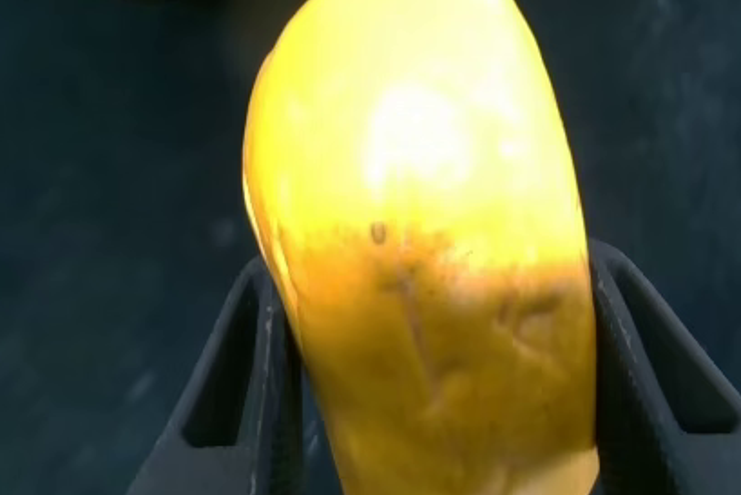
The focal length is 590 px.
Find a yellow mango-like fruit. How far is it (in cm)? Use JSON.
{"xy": [410, 185], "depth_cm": 7.4}
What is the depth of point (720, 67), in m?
0.283
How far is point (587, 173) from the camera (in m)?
0.244
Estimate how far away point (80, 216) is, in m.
0.162
